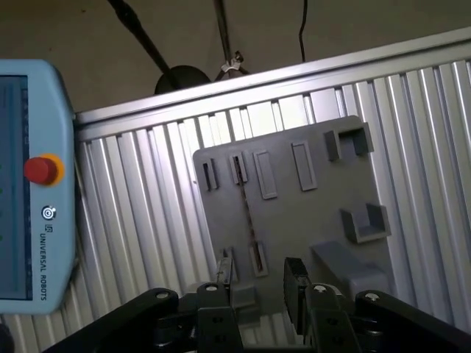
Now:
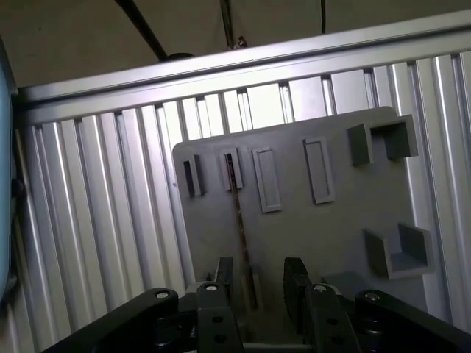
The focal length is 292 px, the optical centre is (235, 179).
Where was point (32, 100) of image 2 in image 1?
[83, 122]
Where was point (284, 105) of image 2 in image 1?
[275, 117]
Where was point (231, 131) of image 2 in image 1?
[236, 139]
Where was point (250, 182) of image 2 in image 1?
[253, 177]
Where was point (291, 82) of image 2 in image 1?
[280, 100]
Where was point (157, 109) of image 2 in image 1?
[178, 124]
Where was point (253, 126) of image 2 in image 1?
[253, 134]
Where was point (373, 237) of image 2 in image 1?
[346, 213]
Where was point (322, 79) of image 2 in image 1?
[304, 96]
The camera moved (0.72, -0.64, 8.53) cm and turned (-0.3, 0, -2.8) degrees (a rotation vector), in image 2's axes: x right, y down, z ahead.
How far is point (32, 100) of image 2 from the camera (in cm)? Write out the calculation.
Same point in image 1: (83, 122)
Lens distortion: small
With the camera's turn undone = (83, 122) rotated by (0.3, 0, 2.8) degrees = (86, 113)
Disparity in x = 86 − 32 = 54 px
Pixels from centre = 86 − 235 = -149 px
Depth = (focal length × move right − pixels from centre × move ahead) / disparity = (292 × 0.72 − (-149) × 8.53) / 54 = (210.24 − (-1270.97)) / 54 = 1481.21 / 54 = 27.4 cm
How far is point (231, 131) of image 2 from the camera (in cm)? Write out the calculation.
Same point in image 1: (236, 139)
Lens distortion: small
With the camera's turn undone = (236, 139) rotated by (0.3, 0, 2.8) degrees = (238, 138)
Disparity in x = 238 − 231 = 7 px, too small to triangulate
Depth ≈ 27.2 cm
